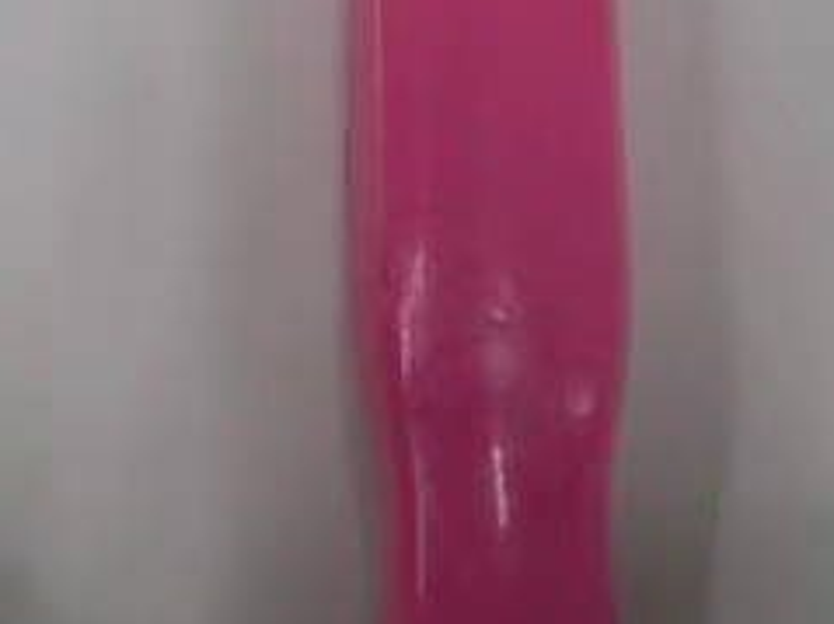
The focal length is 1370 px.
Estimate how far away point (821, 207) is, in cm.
10.4
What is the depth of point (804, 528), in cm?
9.8
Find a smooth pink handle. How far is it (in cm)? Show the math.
Location: (490, 141)
Edges: (349, 198), (622, 192)
Apparent size = sqrt((622 - 349)^2 + (198 - 192)^2) = 273 px
Actual size: about 1.9 cm
Distance from the camera = focal length * actual size / apparent size = 1370 * 1.9 / 273 = 9.5 cm
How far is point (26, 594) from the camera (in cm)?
10.0
